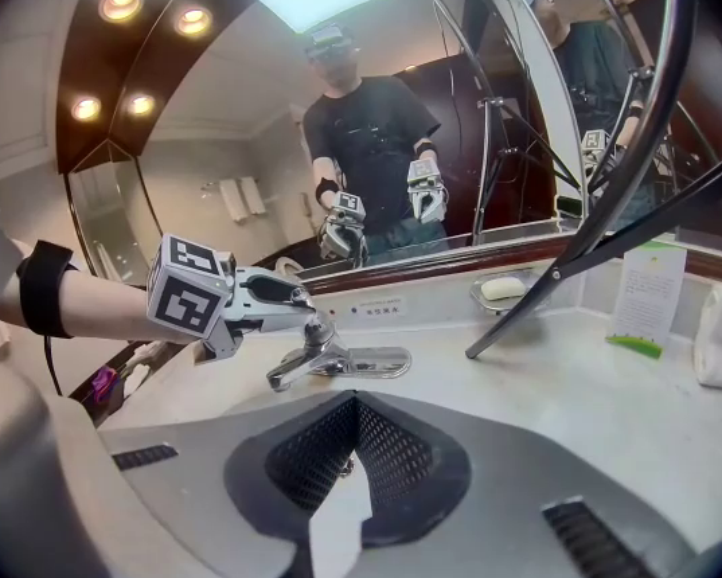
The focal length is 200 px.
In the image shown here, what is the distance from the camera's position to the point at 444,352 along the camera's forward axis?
0.302m

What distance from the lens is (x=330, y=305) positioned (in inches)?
16.64

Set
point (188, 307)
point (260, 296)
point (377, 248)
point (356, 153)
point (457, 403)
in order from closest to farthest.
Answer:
point (188, 307) → point (457, 403) → point (260, 296) → point (356, 153) → point (377, 248)

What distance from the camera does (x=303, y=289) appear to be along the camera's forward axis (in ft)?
0.988

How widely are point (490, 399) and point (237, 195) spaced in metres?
2.006

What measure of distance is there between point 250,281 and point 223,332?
0.278ft

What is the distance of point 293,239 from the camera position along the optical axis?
2.063m

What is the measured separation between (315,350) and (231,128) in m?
2.255

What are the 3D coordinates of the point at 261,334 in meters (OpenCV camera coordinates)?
(-0.301, 0.137, 0.570)

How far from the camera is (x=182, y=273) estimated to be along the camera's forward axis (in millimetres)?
141

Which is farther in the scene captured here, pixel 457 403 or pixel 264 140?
pixel 264 140

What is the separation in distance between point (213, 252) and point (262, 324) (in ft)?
0.340

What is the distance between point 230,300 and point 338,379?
0.215 meters

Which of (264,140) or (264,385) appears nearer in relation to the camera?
(264,385)

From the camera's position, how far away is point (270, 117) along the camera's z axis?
1.496 meters

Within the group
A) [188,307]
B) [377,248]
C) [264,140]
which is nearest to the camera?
[188,307]

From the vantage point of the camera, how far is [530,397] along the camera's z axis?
0.601 ft

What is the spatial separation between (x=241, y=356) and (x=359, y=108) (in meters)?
0.982

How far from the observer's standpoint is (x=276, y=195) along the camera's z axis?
186.0 centimetres

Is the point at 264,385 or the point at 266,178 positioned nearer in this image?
the point at 264,385

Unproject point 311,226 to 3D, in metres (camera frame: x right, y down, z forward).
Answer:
(-0.495, -0.623, 1.938)

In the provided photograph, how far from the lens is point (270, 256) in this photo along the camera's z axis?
1.871 m

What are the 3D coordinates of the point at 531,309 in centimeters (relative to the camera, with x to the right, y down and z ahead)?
(15.6, 1.9, 15.3)
